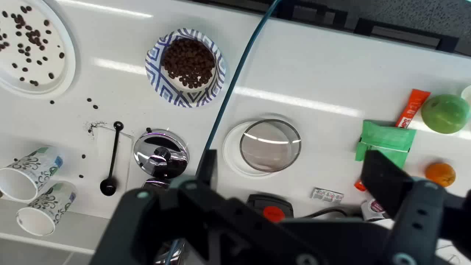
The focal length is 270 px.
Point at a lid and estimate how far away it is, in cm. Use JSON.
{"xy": [270, 141], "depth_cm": 59.4}
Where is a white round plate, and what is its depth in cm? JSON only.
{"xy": [49, 70], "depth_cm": 56.2}
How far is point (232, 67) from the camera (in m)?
0.533
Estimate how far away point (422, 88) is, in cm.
52.0
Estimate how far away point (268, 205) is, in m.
0.636
